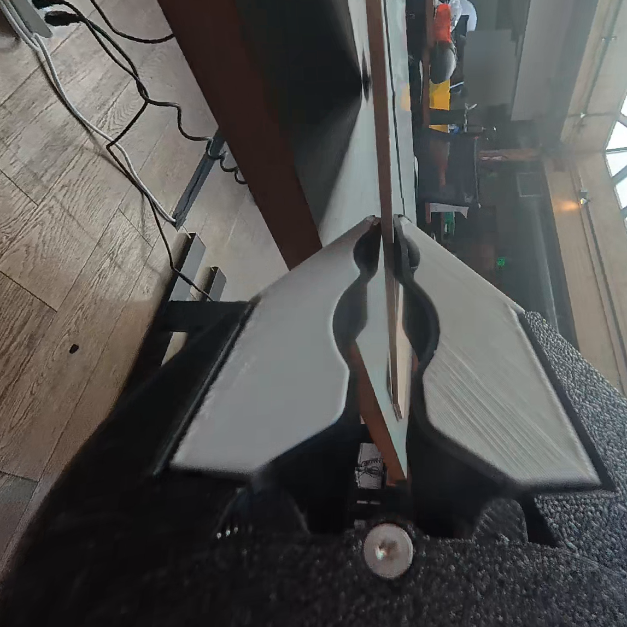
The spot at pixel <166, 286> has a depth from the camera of 54.7 in.
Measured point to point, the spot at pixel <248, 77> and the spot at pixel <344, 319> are 5.5 in apart.
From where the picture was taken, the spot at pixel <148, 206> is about 50.7 in away.
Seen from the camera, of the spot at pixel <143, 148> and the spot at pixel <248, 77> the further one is the spot at pixel <143, 148>.
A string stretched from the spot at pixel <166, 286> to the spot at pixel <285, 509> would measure 54.8 in.
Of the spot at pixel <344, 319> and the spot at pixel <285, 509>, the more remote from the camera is the spot at pixel <344, 319>.
